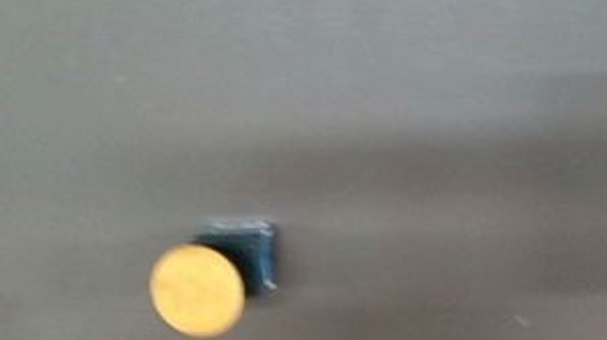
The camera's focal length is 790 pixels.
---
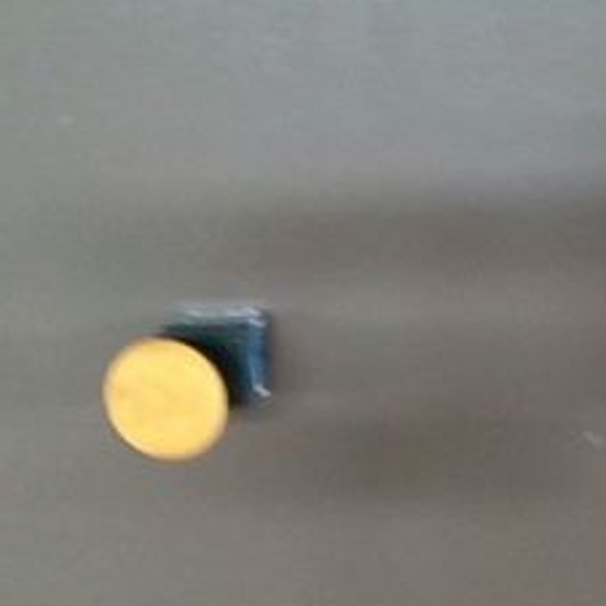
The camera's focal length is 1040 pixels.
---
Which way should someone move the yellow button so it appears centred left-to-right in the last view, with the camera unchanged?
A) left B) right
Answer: B) right
